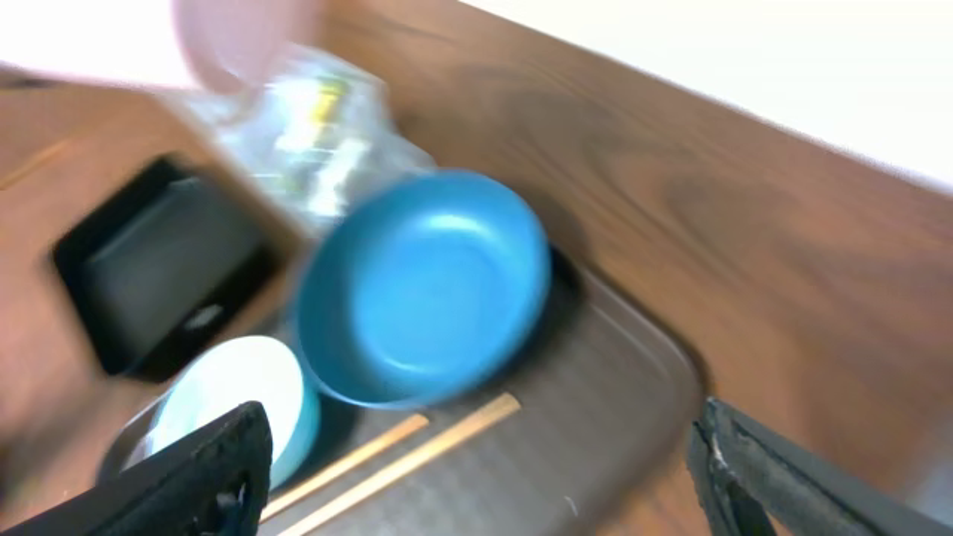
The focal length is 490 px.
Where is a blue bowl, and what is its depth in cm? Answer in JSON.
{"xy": [422, 297], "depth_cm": 40.8}
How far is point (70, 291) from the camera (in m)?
0.537
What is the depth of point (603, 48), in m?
0.502
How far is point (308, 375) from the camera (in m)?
0.357
